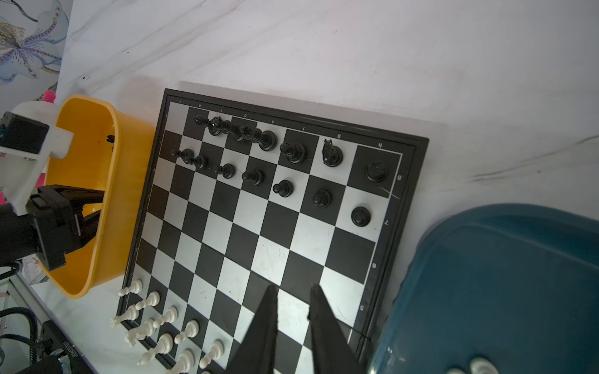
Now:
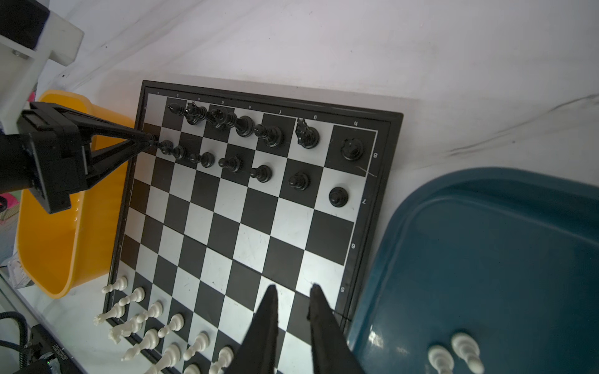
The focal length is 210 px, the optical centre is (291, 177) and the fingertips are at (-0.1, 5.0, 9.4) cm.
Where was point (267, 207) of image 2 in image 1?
[287, 222]
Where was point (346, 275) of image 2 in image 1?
[365, 293]
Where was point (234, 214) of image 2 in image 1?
[253, 226]
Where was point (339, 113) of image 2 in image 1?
[363, 134]
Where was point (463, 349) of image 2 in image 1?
out of view
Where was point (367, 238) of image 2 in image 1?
[389, 258]
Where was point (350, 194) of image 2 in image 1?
[373, 214]
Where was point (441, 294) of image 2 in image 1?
[461, 318]
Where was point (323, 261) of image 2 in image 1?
[342, 278]
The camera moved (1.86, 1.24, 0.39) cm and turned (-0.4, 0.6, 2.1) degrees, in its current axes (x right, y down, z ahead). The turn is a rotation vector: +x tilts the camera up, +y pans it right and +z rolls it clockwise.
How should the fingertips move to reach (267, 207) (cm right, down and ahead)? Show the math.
Same point in image 1: (287, 222)
Lens distortion: small
Corrected for the turn = (287, 222) rotated by (0.4, -0.6, -2.1) degrees = (286, 221)
Disparity in x = 286 - 267 = 19 px
Pixels from centre = 286 - 291 = -5 px
Depth = (focal length · move right - pixels from centre · move ahead) / disparity = (210 · 1.86 - (-5) · 0.39) / 19 = (390.6 - (-1.95)) / 19 = 392.55 / 19 = 20.7 cm
Right of the camera ≈ -2.4 cm
Down from the camera ≈ 2.8 cm
From the fingertips = (right, down, depth) - fingertips = (-2.4, 2.8, 20.7) - (-0.1, 5.0, 9.4) = (-2.3, -2.2, 11.3) cm
Between the fingers? no
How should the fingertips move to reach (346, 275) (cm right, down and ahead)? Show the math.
Same point in image 1: (365, 293)
Lens distortion: small
Corrected for the turn = (365, 293) rotated by (0.4, -0.6, -2.1) degrees = (366, 288)
Disparity in x = 366 - 346 = 20 px
Pixels from centre = 366 - 291 = 75 px
Depth = (focal length · move right - pixels from centre · move ahead) / disparity = (210 · 1.86 - 75 · 0.39) / 20 = (390.6 - 29.25) / 20 = 361.35 / 20 = 18.1 cm
Right of the camera ≈ 4.7 cm
Down from the camera ≈ 7.9 cm
From the fingertips = (right, down, depth) - fingertips = (4.7, 7.9, 18.1) - (-0.1, 5.0, 9.4) = (4.8, 2.9, 8.7) cm
Between the fingers? no
